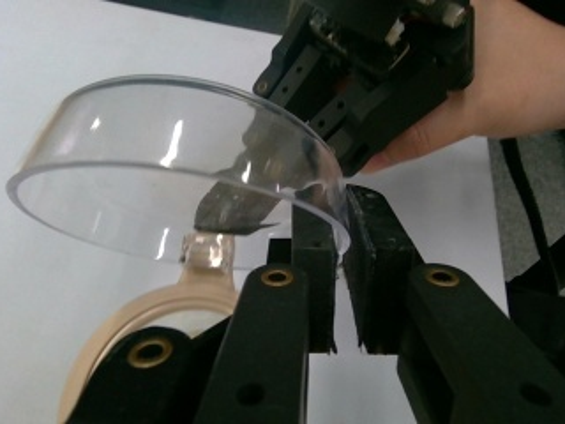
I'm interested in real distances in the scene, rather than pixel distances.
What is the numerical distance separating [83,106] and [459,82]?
0.13m

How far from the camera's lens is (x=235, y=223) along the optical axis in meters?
0.16

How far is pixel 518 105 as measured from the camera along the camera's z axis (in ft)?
0.52

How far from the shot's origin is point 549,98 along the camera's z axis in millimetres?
160

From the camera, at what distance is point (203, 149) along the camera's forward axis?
0.08 metres

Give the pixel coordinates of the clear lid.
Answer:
(161, 166)

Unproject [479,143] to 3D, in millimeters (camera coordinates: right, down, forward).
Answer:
(165, -57, 313)

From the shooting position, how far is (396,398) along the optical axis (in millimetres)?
221

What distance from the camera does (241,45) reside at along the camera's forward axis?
1.085 ft

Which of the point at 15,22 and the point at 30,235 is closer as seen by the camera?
the point at 30,235

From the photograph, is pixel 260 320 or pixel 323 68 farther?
pixel 323 68

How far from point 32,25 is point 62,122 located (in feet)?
1.03

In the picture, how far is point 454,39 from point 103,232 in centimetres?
13.7

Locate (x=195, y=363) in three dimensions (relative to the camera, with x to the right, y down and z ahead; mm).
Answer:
(-14, 24, 61)

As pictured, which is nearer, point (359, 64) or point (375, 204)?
point (375, 204)

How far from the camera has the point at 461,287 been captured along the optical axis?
69mm

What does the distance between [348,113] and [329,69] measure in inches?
1.27

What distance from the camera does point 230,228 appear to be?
163 mm
